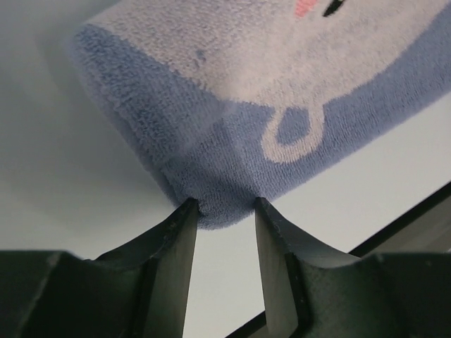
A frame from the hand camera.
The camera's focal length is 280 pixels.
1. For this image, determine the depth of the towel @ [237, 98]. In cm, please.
About 12.6 cm.
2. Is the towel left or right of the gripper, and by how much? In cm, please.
Right 0.5 cm.
